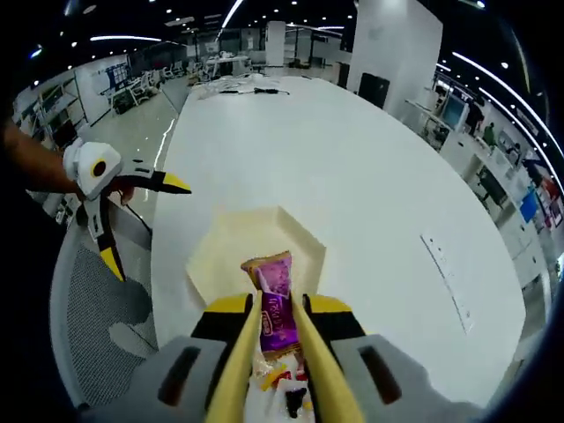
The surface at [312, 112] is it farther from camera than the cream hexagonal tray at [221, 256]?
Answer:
yep
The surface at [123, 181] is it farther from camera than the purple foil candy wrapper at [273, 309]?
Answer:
yep
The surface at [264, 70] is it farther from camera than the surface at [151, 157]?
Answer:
yep
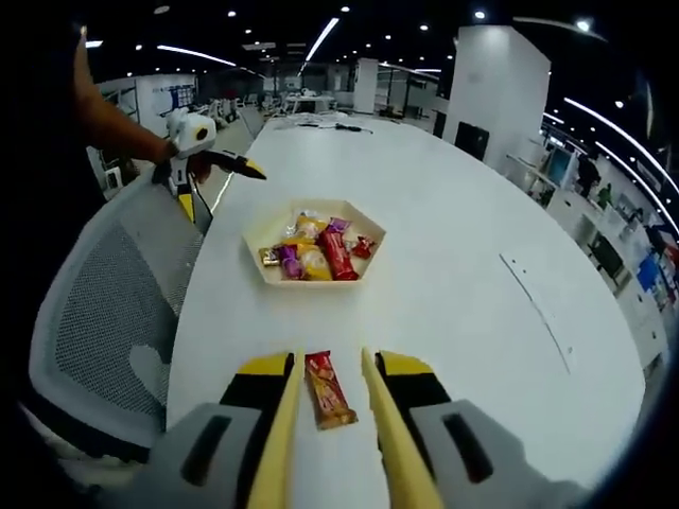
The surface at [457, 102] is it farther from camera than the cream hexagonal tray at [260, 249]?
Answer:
yep
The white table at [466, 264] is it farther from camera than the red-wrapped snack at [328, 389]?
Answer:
yep
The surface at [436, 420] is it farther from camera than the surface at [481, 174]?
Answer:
nope
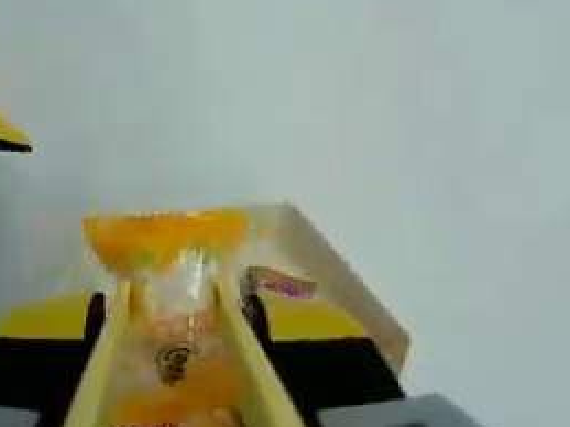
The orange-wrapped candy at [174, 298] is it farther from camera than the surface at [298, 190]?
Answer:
nope
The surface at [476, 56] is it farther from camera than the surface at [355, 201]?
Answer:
yep
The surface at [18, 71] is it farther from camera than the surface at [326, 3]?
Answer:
nope
